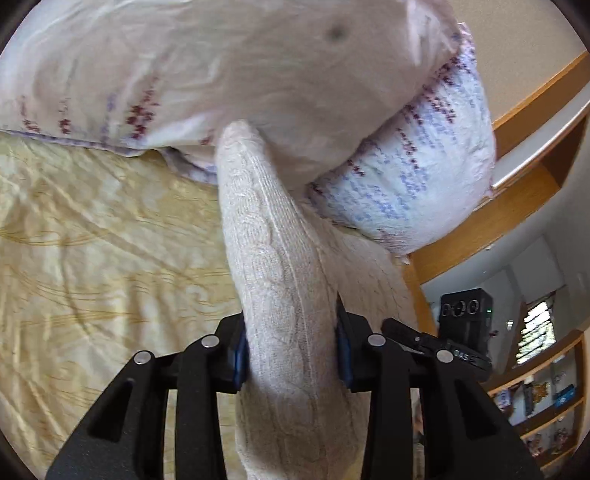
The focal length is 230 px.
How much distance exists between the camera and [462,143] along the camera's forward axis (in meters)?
0.29

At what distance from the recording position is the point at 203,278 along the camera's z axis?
0.532 feet

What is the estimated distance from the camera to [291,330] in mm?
75

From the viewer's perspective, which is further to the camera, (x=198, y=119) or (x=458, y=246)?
(x=458, y=246)

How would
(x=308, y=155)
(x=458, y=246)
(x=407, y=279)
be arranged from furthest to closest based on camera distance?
(x=458, y=246), (x=407, y=279), (x=308, y=155)

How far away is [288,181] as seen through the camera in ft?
0.81

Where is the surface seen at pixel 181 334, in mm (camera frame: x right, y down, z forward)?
(-72, 60, 127)

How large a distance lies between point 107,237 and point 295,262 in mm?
133

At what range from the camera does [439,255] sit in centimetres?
154.1

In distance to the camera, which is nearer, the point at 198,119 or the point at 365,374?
the point at 365,374

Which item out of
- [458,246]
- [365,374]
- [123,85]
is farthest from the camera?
[458,246]

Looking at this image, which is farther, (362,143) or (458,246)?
(458,246)

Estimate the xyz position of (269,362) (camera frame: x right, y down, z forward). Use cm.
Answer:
(-0.9, 4.2, 7.1)

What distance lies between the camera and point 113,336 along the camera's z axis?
0.10 m

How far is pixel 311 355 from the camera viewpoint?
74 mm

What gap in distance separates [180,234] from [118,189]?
6.6cm

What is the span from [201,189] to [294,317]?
0.568ft

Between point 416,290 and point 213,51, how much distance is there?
686 mm

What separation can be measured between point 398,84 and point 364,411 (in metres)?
0.26

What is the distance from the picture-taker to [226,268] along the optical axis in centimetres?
18.4

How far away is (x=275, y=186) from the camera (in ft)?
0.38

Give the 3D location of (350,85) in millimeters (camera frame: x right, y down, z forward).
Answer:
(45, -126, 156)

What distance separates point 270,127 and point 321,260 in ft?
0.41
